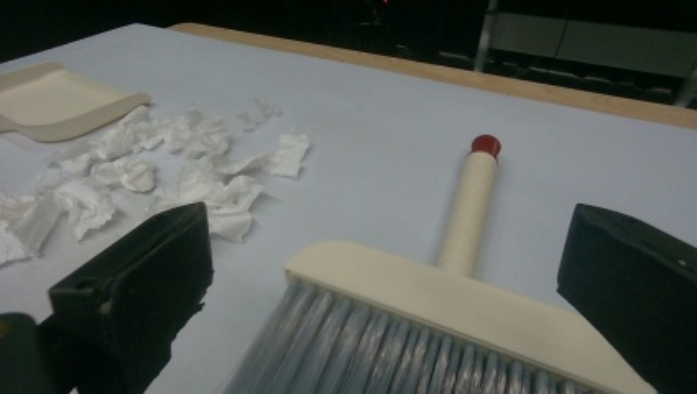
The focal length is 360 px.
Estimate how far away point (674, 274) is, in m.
0.062
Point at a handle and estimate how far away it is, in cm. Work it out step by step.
Position in the image: (457, 248)
Opposite edges: (456, 200), (486, 208)
Apparent size = √((486 − 456)² + (208 − 200)²) = 31 px
Physical size ≈ 1.9 cm
Distance = focal length × physical size / apparent size = 360 × 1.9 / 31 = 22.1 cm
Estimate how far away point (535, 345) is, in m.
0.150
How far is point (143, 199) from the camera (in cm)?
25.2
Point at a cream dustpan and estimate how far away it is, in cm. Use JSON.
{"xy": [56, 104], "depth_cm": 36.4}
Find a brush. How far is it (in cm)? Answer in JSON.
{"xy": [385, 324], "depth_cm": 16.4}
